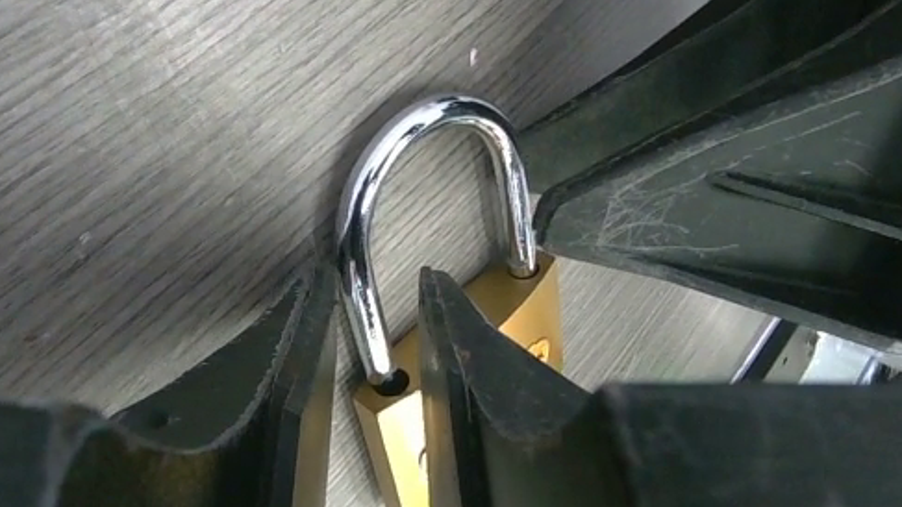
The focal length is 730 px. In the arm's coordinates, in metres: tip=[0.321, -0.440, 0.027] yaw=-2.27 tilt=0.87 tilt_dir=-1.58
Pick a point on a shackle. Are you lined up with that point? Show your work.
Shackle: at (426, 121)
Going straight down, the gripper lands at: (357, 269)
Offset right in the image ≈ 0.018 m
Offset up in the image ≈ 0.030 m
Image right, in the arm's axes = (cos(yaw), sin(yaw)) = (cos(-2.27), sin(-2.27)) = (-0.644, -0.765)
Image up, in the arm's axes = (-sin(yaw), cos(yaw)) = (0.765, -0.644)
Move = offset right × image right + offset up × image up = 0.018 × (-0.644, -0.765) + 0.030 × (0.765, -0.644) = (0.011, -0.033) m
Target = tip + move = (0.321, -0.440) + (0.011, -0.033) = (0.332, -0.473) m
Length of the move = √(0.011² + (-0.033)²) = 0.035 m
Lined up (within 0.02 m)? 0.035 ≥ 0.02, so no
